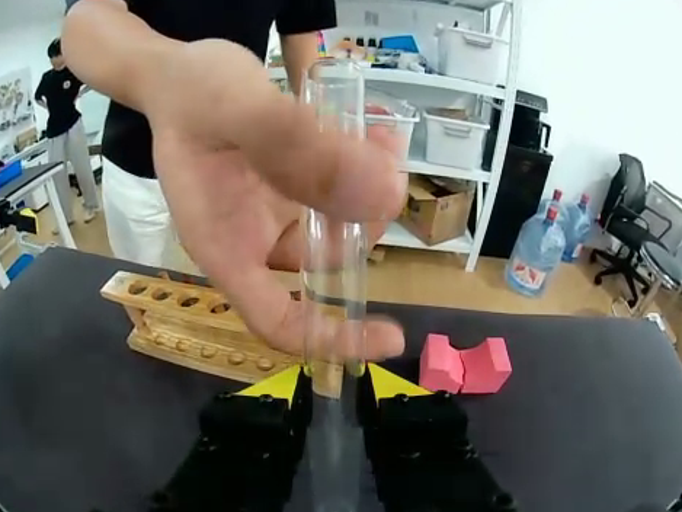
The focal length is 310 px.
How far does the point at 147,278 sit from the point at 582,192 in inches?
93.38

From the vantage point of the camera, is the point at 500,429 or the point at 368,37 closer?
the point at 500,429

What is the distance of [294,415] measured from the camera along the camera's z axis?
0.264 feet

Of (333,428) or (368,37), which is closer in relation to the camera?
(333,428)

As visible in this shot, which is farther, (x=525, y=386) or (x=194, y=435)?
(x=525, y=386)

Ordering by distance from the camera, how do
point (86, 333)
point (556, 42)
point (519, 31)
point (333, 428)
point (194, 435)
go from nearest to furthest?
1. point (333, 428)
2. point (194, 435)
3. point (86, 333)
4. point (519, 31)
5. point (556, 42)

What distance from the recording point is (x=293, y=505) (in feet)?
0.56

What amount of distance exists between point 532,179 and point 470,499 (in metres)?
1.77

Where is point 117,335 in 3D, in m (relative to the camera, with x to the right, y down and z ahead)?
(-0.267, 0.094, 0.286)

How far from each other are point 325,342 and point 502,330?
304mm

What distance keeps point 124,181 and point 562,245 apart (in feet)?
5.70

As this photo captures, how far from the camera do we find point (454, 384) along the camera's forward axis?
9.74 inches

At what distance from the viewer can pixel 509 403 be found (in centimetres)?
24.3

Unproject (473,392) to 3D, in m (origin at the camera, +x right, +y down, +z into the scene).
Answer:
(0.126, 0.130, 0.253)

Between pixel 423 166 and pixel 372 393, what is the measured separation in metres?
1.36

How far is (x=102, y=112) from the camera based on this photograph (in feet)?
10.44

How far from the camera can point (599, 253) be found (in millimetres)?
1696

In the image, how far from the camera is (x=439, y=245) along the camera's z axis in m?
1.56

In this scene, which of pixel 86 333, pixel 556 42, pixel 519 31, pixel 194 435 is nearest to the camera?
pixel 194 435

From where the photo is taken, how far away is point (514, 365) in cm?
28.0

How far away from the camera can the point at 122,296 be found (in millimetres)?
228

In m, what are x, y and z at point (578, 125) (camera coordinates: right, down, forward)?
(1.509, -0.832, 1.392)

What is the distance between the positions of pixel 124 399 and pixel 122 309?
5.49 inches
